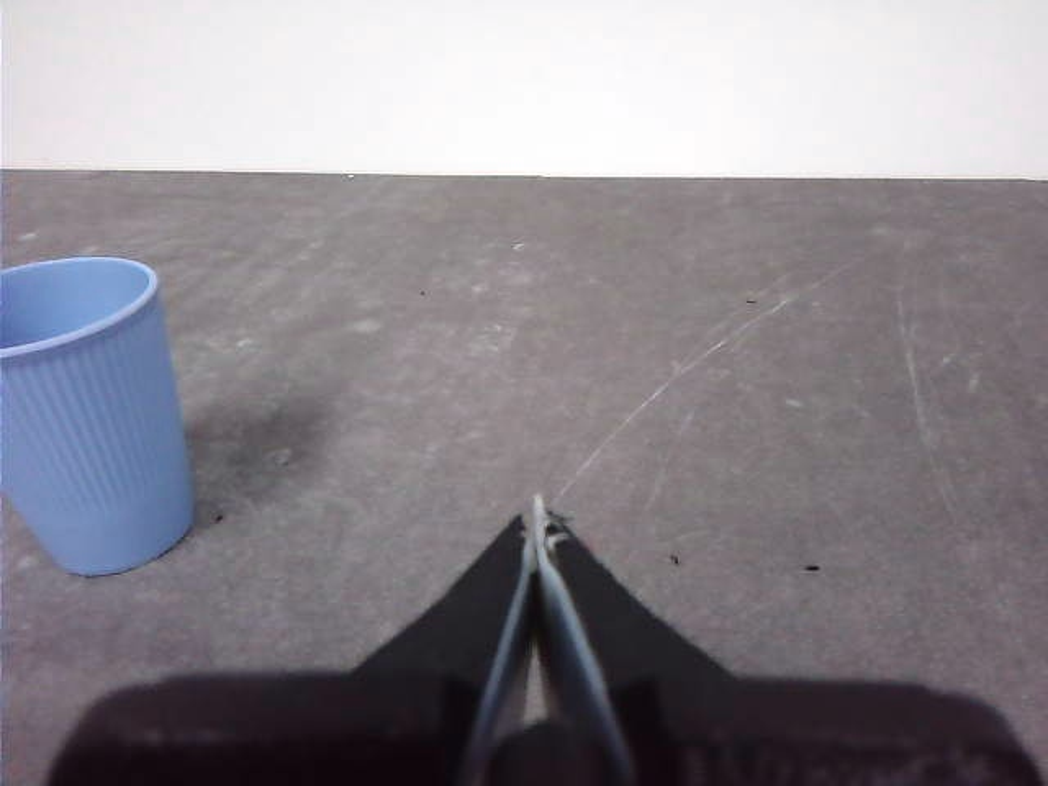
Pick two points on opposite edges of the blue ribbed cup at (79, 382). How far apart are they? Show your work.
Actual size ~ 12.3 cm
Edge pixels: (60, 260), (110, 572)
Apparent size = sqrt((110 - 60)**2 + (572 - 260)**2) = 316 px
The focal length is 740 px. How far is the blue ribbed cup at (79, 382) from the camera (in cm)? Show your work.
Distance = focal length * actual size / apparent size = 740 * 12.3 / 316 = 28.8 cm
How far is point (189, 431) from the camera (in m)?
0.376
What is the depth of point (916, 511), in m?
0.310
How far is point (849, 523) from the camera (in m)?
0.305
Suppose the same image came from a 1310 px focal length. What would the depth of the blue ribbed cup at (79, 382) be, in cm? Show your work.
Distance = focal length * actual size / apparent size = 1310 * 12.3 / 316 = 51.0 cm
